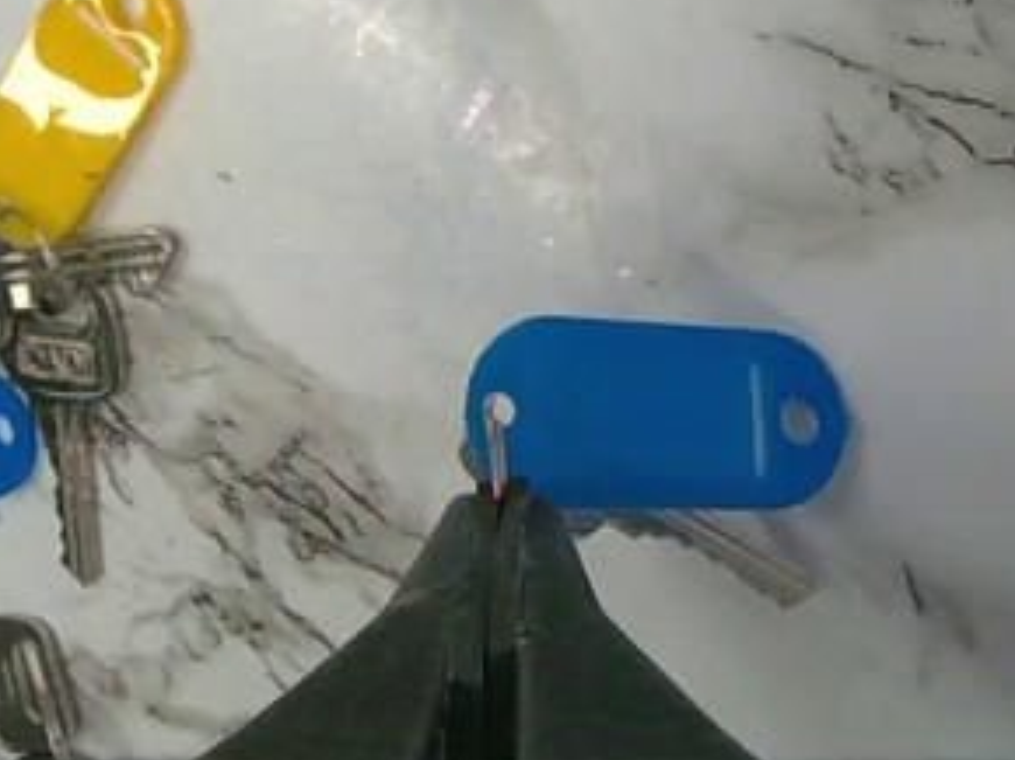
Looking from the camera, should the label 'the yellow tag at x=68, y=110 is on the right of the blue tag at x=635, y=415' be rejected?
yes
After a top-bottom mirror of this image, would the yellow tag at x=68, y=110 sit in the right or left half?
left
